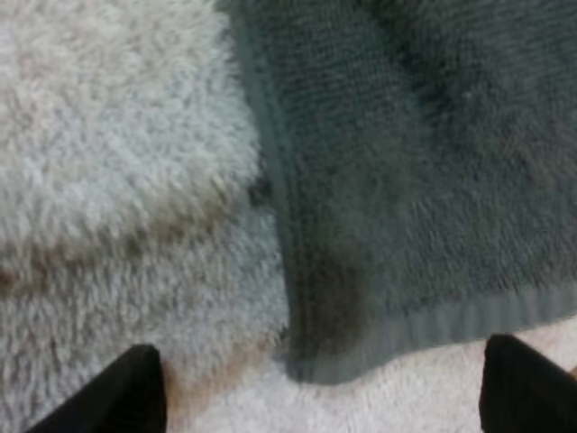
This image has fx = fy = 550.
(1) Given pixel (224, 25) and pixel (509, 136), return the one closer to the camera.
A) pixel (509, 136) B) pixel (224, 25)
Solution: B) pixel (224, 25)
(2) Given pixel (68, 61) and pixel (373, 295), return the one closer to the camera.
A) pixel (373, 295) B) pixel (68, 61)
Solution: B) pixel (68, 61)
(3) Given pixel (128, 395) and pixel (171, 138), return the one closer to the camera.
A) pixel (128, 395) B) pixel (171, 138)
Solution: A) pixel (128, 395)
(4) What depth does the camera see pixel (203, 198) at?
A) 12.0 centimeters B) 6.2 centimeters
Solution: A) 12.0 centimeters
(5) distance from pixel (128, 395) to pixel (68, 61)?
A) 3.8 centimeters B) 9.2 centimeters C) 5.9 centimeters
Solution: C) 5.9 centimeters
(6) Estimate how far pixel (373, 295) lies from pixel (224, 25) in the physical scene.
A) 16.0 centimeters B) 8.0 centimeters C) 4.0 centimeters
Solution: B) 8.0 centimeters
